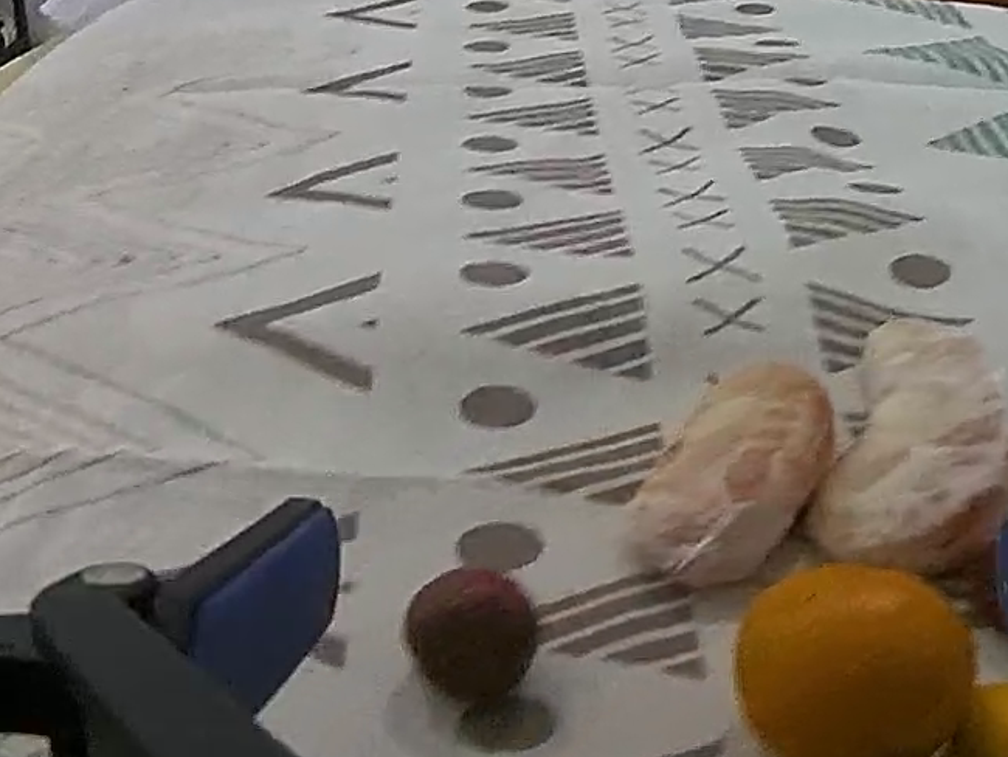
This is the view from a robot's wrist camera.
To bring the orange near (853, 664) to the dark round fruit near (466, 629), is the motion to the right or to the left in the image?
left
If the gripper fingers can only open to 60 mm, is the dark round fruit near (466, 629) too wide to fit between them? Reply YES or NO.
NO
